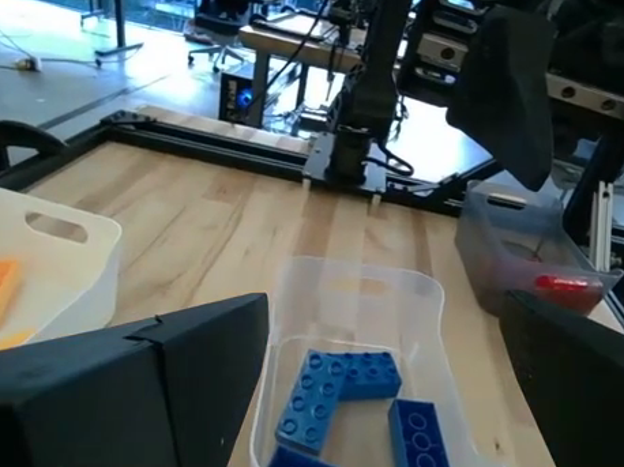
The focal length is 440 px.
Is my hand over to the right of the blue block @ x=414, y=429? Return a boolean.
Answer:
False
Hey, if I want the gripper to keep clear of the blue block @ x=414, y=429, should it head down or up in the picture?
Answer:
up
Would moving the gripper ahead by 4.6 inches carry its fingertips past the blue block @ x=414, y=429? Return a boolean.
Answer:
False
